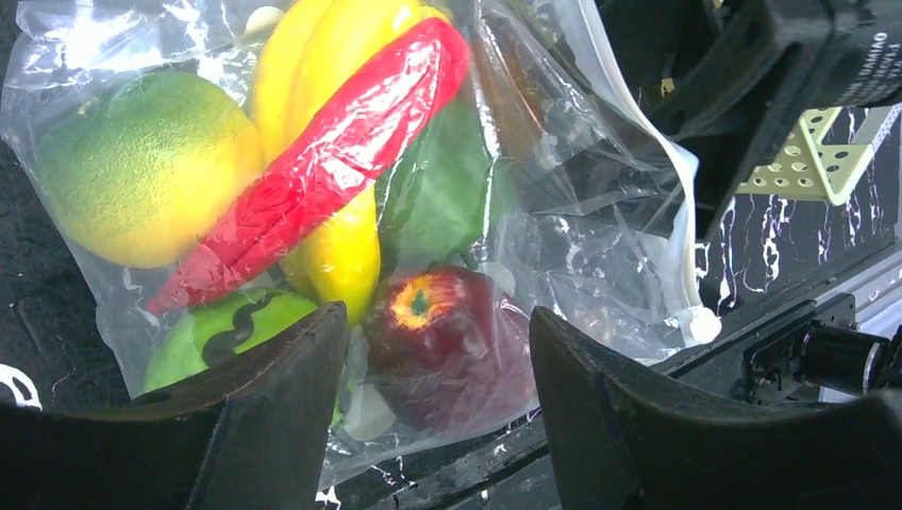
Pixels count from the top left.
Reading this image like a line of Arabic text, which would you reach first, the green-yellow round fruit at (x=149, y=159) or the red chili at (x=331, y=159)?
Answer:
the red chili
If the yellow banana at (x=341, y=256) and the green-yellow round fruit at (x=149, y=159) traded places, would the yellow banana at (x=341, y=256) then be on the right or left of the green-yellow round fruit at (x=149, y=159) in the photo?
Answer:
left
